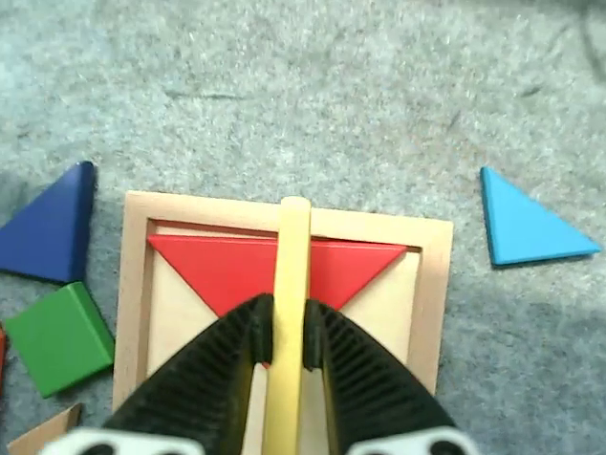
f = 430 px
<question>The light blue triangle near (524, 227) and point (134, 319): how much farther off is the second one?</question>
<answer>~1 in</answer>
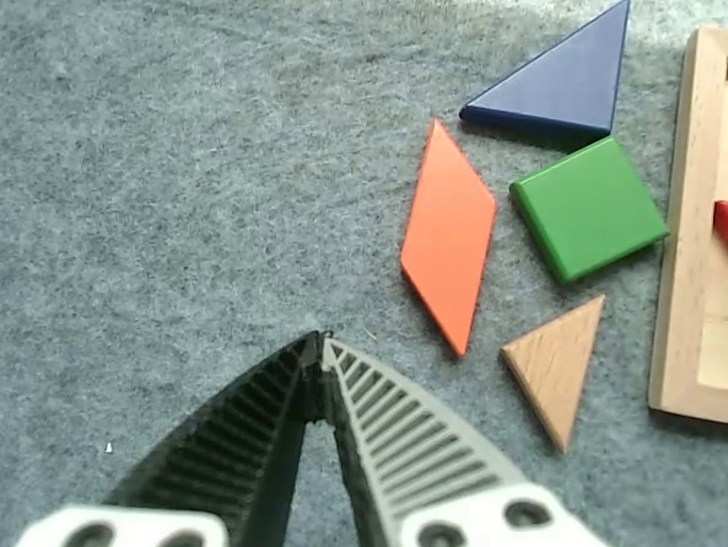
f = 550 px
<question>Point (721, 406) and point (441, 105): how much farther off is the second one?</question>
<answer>~1 in</answer>
